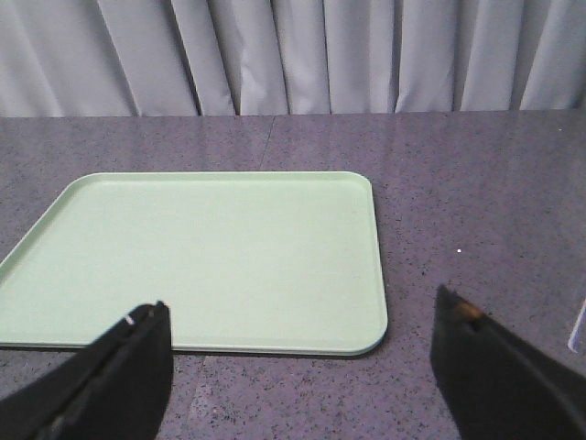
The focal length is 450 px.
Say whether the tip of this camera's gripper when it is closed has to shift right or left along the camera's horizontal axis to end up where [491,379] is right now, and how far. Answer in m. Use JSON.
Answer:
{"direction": "right", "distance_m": 0.035}

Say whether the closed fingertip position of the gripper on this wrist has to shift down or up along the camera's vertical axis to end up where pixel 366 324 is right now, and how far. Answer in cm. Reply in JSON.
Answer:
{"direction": "down", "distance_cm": 6.4}

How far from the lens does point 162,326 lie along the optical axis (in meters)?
0.109

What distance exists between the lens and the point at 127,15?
663 mm

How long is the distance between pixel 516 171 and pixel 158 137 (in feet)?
1.641

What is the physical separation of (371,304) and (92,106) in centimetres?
60.7

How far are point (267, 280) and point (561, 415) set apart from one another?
365mm

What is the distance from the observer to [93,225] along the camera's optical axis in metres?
0.509

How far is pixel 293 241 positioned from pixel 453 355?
36.7cm

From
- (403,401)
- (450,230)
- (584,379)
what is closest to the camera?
(584,379)

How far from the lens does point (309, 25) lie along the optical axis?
0.650 meters

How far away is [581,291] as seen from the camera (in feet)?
1.306

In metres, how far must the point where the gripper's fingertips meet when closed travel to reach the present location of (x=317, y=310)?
0.282

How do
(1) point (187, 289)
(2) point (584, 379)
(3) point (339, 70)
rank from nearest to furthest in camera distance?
(2) point (584, 379) → (1) point (187, 289) → (3) point (339, 70)

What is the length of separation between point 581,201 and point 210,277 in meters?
0.412

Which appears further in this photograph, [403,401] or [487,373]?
[403,401]

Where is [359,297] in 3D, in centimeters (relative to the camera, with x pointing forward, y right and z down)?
(40.2, 6.2, 7.8)

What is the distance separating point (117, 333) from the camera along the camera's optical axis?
3.75 inches

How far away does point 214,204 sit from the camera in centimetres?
52.5

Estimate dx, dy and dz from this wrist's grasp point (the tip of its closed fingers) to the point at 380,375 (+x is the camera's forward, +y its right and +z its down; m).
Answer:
(0.225, 0.065, 0.093)

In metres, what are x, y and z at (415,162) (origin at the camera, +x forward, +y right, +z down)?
(0.590, 0.164, -0.061)

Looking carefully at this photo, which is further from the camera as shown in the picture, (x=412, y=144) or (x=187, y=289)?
(x=412, y=144)

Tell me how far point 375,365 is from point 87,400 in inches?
11.99

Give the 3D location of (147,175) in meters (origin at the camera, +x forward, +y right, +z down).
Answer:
(0.575, -0.181, -0.043)

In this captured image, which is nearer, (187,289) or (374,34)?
(187,289)

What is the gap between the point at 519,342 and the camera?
0.088 metres

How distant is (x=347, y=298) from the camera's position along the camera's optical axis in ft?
1.318
